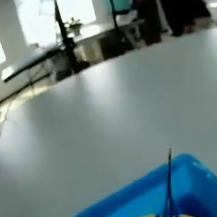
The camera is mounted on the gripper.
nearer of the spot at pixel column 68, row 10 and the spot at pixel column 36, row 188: the spot at pixel column 36, row 188
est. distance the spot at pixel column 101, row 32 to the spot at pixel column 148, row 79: 1.64 metres
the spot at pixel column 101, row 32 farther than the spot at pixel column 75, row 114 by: 1.50 metres
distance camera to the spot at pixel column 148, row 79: 0.46 metres
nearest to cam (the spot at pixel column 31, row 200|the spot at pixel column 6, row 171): the spot at pixel column 31, row 200
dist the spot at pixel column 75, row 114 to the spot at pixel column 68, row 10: 3.86 metres
